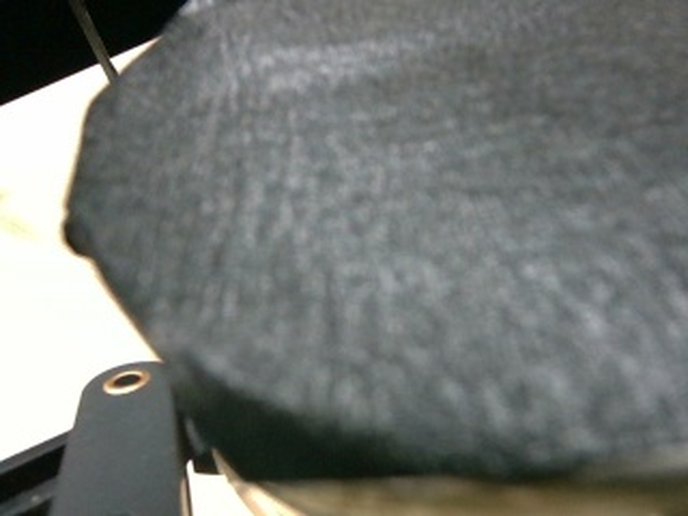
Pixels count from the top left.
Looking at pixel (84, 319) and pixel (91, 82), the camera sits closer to pixel (84, 319).
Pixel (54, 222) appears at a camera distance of 32cm.
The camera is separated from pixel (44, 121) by 43cm.
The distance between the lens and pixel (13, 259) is 30cm.
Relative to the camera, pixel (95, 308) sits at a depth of 26cm.
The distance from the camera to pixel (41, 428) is 21cm.
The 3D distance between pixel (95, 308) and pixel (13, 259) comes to 8cm.
